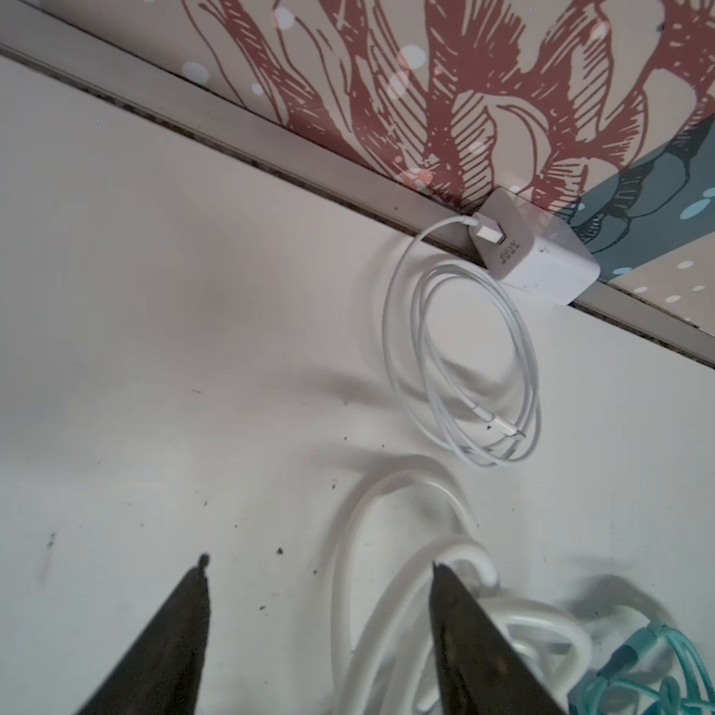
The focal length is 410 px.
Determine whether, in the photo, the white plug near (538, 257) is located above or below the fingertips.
above

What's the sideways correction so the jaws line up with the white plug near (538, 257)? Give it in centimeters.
11.1 cm right

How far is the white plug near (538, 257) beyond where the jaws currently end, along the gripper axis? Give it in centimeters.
approx. 13.9 cm

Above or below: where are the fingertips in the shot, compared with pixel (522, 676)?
above

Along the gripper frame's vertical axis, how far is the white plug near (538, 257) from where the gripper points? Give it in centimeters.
3.6 cm up

